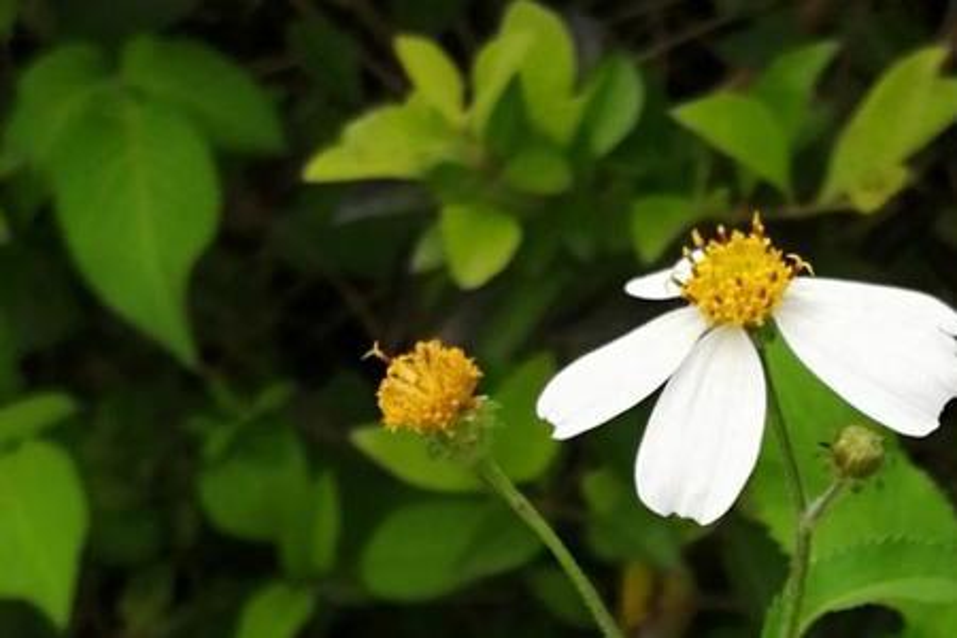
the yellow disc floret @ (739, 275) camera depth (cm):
26.4
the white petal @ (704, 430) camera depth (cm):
24.7
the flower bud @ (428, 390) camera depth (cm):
25.9
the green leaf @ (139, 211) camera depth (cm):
33.6
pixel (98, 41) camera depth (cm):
36.3
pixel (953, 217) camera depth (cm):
35.9
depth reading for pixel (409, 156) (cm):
32.3
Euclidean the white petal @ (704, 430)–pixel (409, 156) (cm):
8.3
